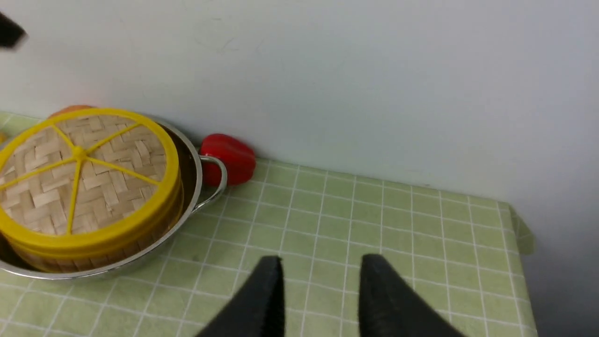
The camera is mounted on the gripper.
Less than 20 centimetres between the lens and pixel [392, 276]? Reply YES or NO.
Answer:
YES
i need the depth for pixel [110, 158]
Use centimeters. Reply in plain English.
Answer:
From the viewpoint of this photo, pixel [110, 158] is 53.1 centimetres away.
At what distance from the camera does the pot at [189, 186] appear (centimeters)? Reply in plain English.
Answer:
The pot at [189, 186] sits 57.4 centimetres from the camera.
